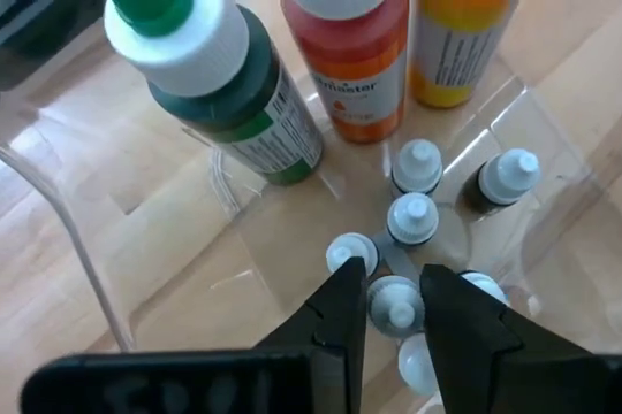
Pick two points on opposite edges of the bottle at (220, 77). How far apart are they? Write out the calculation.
Actual span: about 3.1 cm
Opposite edges: (173, 115), (269, 40)
Apparent span = sqrt((269 - 173)^2 + (115 - 40)^2) = 122 px
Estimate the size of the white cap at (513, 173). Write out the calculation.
Actual span: about 2.2 cm
Opposite edges: (484, 193), (537, 158)
Apparent span = sqrt((537 - 484)^2 + (193 - 158)^2) = 64 px
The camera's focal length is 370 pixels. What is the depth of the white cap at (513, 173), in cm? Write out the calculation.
Depth = focal length * actual span / apparent span = 370 * 2.2 / 64 = 12.7 cm
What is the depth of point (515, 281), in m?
0.159
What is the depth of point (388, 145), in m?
0.172
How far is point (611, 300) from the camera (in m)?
0.155
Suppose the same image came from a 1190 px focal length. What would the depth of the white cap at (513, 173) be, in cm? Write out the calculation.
Depth = focal length * actual span / apparent span = 1190 * 2.2 / 64 = 40.9 cm
